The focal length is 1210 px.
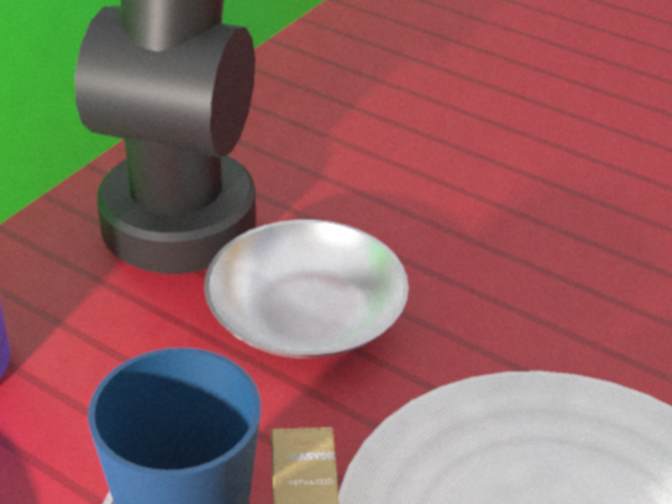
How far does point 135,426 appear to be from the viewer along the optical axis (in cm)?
58.7

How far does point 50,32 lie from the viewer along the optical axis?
4.096ft

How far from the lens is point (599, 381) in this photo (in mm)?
699

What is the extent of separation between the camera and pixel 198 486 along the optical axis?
52.6cm

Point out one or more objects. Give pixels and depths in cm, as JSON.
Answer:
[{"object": "cup", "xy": [182, 431], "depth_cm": 60.2}, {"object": "bowl", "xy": [305, 288], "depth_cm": 77.7}]

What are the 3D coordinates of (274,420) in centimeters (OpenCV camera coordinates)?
(-3.5, 9.7, 69.5)

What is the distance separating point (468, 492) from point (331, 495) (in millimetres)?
123

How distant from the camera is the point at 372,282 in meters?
0.77

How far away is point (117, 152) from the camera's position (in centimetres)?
89.5

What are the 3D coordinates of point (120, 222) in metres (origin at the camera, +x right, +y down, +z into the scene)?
(-0.140, -0.019, 0.777)

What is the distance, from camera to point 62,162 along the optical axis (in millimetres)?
1345

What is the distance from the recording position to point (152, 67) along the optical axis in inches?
28.08
